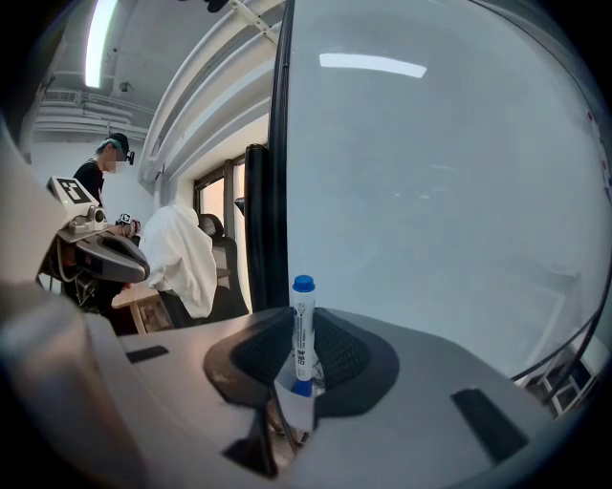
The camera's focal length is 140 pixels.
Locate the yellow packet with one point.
Not in this picture

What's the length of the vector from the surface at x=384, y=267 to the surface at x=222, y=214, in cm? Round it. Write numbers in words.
One hundred seventy-four centimetres

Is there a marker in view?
Yes

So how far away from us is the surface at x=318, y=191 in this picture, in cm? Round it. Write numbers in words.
Eleven centimetres

